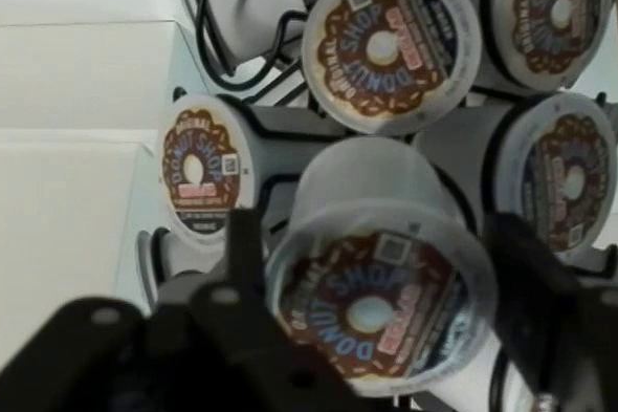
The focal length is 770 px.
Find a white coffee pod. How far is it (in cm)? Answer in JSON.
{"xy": [525, 153], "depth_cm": 20.7}
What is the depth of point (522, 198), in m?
0.207
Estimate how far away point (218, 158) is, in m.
0.232
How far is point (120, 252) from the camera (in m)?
0.585
